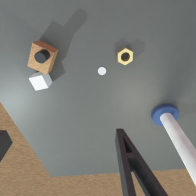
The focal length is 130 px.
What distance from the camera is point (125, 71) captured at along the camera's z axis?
1.261 feet

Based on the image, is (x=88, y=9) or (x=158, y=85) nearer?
(x=88, y=9)

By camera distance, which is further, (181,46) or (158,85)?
(158,85)

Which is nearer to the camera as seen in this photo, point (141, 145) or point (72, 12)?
point (72, 12)

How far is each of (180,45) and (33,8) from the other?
0.383 metres

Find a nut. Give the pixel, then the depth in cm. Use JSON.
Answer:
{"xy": [126, 60], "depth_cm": 35.5}

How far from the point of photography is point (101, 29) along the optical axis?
0.327 m

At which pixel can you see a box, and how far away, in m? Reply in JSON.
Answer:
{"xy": [47, 64], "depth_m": 0.338}

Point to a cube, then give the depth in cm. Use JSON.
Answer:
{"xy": [40, 80], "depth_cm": 36.4}

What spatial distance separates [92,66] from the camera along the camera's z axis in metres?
0.380

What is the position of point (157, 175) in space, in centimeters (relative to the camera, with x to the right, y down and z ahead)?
(106.7, 138.6, 230.3)

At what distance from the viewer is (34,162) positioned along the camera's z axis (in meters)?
2.177

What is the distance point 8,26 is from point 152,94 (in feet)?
1.485

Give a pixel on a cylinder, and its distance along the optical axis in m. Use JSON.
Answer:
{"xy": [42, 56], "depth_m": 0.295}

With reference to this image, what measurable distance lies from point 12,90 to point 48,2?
291mm

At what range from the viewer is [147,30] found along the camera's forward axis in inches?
12.77

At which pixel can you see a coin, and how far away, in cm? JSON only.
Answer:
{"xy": [102, 71], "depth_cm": 38.4}

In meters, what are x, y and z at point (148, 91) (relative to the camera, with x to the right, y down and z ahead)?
(0.166, -0.020, 0.420)

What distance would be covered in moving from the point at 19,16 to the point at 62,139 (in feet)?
1.476

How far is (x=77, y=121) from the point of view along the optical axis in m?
0.500

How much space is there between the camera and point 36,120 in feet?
1.644

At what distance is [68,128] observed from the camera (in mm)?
520
